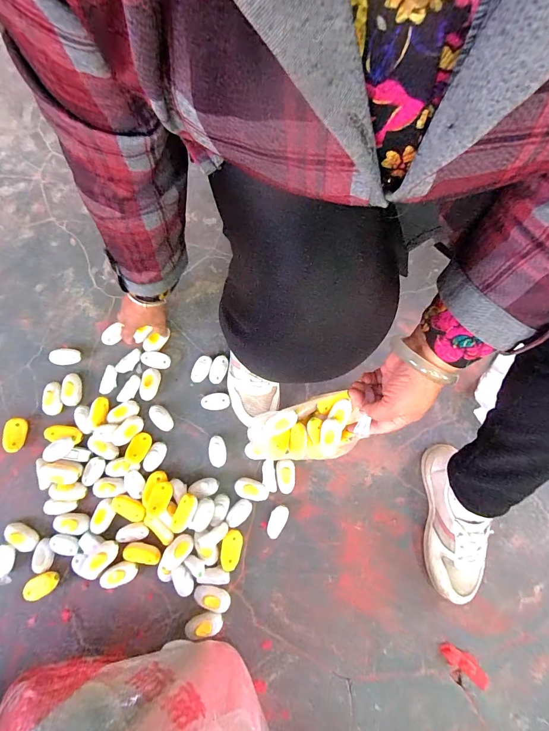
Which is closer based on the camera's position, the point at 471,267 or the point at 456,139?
the point at 456,139

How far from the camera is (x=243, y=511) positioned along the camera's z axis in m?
0.59

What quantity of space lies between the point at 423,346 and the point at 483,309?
0.06m

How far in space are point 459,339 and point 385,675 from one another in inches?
22.88

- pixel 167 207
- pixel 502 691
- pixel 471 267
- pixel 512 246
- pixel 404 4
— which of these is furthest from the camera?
pixel 502 691

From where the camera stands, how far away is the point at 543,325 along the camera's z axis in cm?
28.0

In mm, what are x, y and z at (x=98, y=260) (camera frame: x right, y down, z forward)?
(-365, -218, 697)

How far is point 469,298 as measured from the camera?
0.29 m

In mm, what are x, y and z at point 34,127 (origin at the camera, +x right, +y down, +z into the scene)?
(-547, -542, 766)

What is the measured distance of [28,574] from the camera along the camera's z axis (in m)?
0.58

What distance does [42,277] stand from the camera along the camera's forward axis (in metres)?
0.70

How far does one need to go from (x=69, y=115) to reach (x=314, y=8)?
0.19 metres

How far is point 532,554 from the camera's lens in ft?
1.89

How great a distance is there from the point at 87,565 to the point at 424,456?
60.9 centimetres

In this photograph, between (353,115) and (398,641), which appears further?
(398,641)

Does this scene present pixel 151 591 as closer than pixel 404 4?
No

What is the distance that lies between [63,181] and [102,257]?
0.681 feet

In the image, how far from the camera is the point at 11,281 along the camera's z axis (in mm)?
693

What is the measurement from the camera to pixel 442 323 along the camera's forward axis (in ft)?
1.03

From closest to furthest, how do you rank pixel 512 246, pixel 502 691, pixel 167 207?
1. pixel 512 246
2. pixel 167 207
3. pixel 502 691

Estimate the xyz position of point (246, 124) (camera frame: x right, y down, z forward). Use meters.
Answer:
(-0.015, -0.127, 0.176)

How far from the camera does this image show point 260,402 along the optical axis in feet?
1.97

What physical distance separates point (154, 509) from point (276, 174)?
0.53 metres
